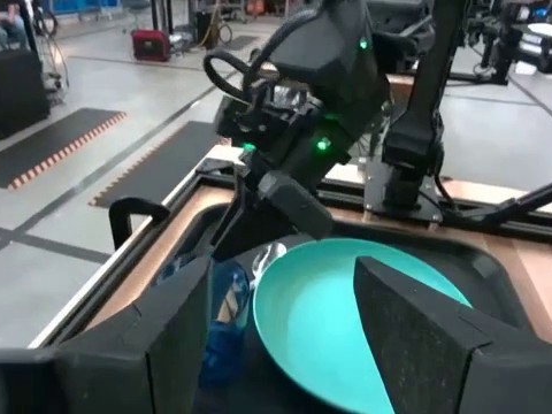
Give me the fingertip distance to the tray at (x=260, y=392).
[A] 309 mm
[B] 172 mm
[A]
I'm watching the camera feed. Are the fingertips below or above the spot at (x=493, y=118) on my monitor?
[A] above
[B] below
[B]
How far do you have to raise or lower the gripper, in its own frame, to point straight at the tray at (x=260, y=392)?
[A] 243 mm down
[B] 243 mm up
[A]
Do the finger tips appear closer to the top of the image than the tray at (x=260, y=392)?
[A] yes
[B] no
[A]
